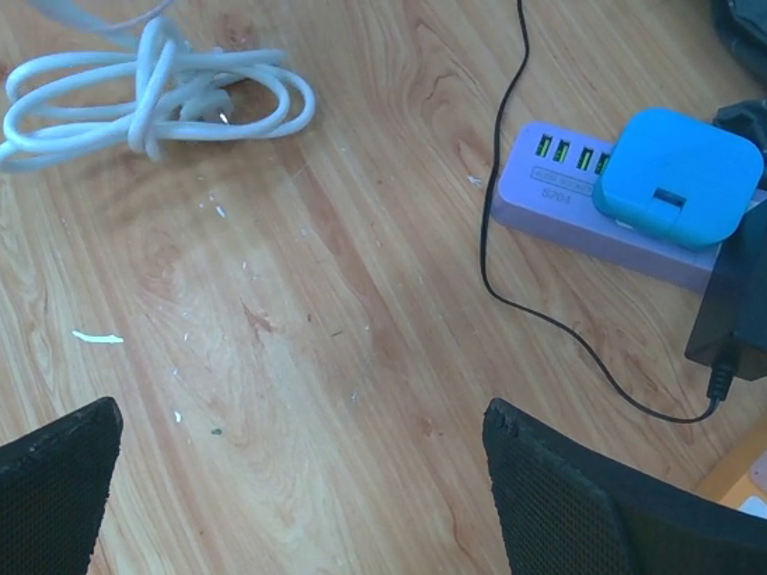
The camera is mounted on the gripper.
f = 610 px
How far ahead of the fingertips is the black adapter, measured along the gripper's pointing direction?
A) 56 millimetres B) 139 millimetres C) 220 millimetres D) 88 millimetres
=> D
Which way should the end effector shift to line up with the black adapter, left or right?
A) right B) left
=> A
